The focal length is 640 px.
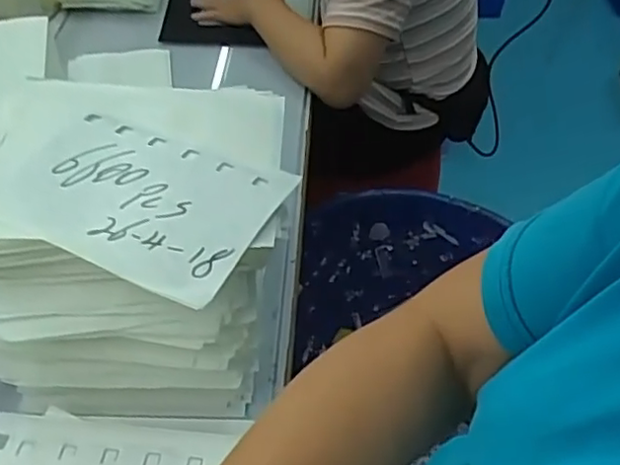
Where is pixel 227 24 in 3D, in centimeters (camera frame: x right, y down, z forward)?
(-14.5, -36.6, 114.1)

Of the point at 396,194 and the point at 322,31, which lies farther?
the point at 396,194

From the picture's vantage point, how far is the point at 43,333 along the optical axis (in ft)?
1.774

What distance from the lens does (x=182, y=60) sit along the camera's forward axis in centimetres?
116.3

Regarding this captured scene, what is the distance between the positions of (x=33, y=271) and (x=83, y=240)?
66 millimetres

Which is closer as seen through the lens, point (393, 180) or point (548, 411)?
point (548, 411)

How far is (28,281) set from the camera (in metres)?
0.551

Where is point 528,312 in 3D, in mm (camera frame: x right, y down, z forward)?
(102, 37, 297)

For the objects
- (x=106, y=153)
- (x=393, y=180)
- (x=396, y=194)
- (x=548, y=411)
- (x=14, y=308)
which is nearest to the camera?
(x=548, y=411)

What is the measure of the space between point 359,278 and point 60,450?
759 millimetres

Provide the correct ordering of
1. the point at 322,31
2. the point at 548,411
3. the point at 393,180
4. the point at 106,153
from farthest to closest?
the point at 393,180, the point at 322,31, the point at 106,153, the point at 548,411

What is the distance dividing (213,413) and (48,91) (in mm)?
373

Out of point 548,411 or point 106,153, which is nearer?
point 548,411

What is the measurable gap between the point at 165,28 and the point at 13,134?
606 mm

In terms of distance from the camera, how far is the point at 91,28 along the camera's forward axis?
1.156 meters

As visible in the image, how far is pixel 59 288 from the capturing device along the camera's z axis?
0.551 metres

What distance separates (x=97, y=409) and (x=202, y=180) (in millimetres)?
248

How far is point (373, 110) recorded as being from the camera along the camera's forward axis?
1.201 metres

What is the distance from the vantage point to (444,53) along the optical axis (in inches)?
44.39

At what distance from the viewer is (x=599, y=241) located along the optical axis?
0.270m

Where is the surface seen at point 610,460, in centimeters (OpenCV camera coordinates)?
(10.8, 8.2, 22.8)

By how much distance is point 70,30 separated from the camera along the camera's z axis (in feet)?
3.804

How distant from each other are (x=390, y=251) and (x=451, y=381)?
868mm
